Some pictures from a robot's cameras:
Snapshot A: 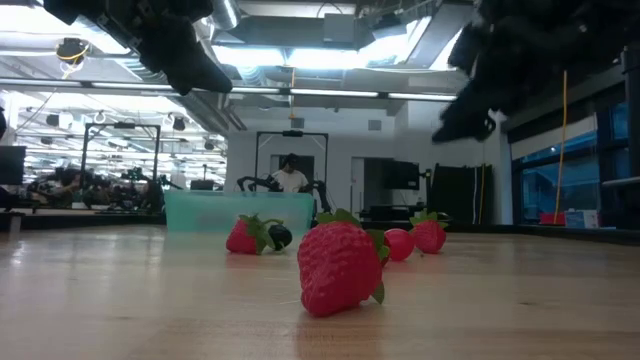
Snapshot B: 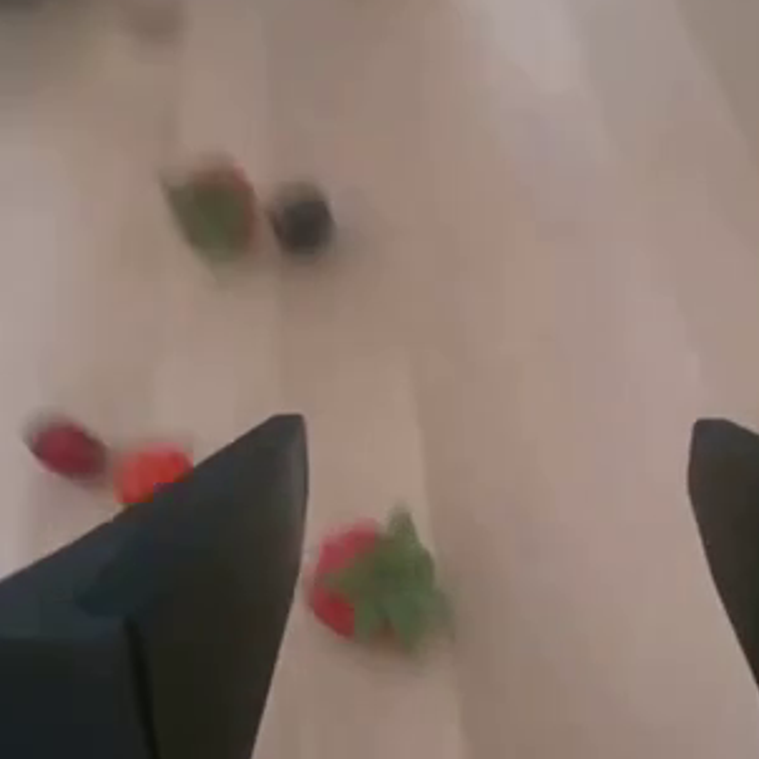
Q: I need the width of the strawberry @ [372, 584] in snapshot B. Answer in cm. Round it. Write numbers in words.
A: Four centimetres
